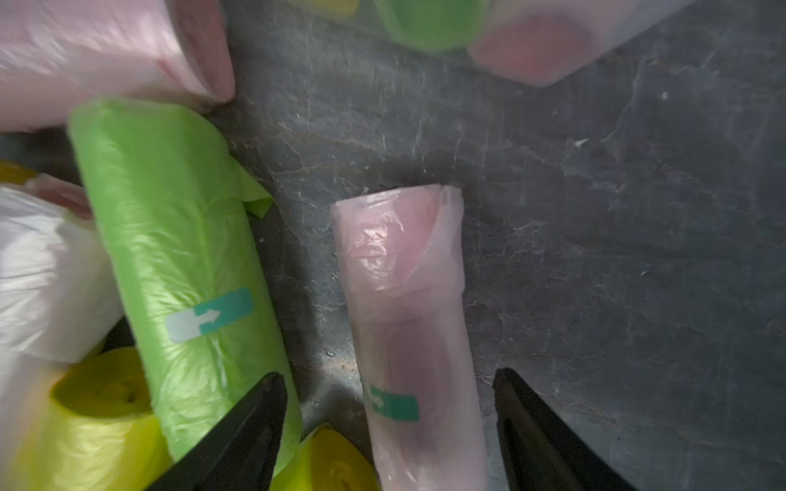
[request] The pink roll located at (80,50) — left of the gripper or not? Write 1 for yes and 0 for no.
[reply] 1
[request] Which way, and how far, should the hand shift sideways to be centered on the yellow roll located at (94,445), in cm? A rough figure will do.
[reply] 11cm to the left
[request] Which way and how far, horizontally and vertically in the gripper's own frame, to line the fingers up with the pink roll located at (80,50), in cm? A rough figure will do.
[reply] 11cm to the left; 10cm up
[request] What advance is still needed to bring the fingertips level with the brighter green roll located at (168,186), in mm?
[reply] 31mm
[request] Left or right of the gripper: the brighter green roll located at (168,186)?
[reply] left
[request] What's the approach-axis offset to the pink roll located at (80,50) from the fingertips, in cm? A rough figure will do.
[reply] 5cm
